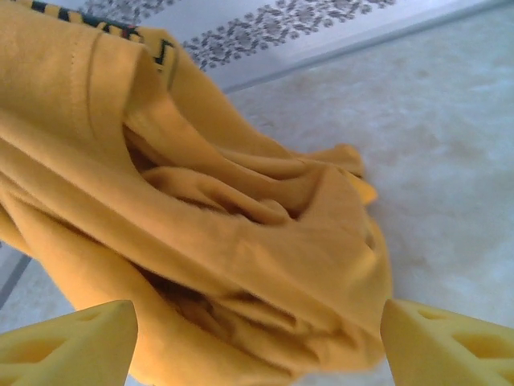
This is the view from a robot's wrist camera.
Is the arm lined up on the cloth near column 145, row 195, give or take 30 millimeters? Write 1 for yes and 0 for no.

0

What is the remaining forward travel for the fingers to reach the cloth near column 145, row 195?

around 67 millimeters

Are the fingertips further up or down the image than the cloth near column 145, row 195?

down

